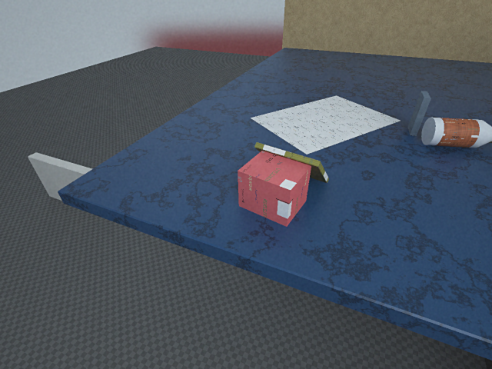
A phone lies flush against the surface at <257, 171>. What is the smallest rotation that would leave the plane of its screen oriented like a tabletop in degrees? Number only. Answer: 0
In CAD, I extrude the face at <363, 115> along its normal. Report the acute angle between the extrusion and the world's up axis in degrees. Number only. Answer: 0
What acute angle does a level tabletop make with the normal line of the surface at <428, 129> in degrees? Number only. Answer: 0
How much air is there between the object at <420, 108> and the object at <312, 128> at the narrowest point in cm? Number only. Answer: 3.1
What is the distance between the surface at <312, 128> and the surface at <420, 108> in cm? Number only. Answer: 21.9
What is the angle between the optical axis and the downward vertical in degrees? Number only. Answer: 53
